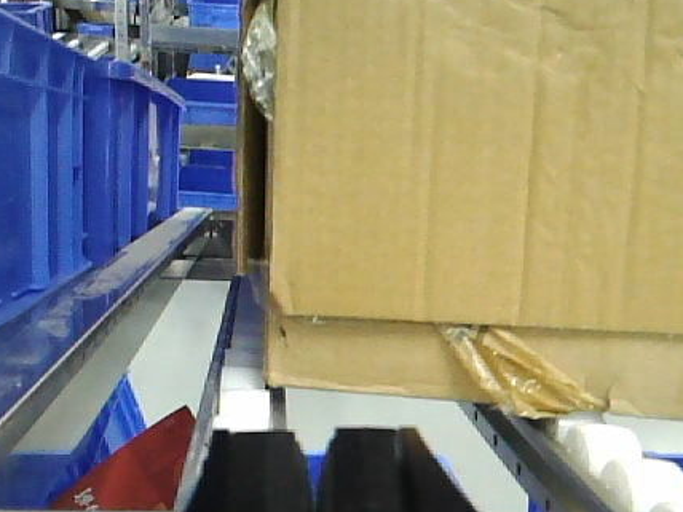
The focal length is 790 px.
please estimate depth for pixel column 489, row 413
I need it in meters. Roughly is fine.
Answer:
0.36 m
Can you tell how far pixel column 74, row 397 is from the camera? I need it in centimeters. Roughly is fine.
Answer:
37 cm
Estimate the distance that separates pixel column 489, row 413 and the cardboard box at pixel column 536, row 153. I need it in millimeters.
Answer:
120 mm
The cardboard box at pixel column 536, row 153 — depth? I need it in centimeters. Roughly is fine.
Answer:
32 cm
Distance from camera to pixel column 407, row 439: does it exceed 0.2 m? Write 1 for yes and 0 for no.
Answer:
0
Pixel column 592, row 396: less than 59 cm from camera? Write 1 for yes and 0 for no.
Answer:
1
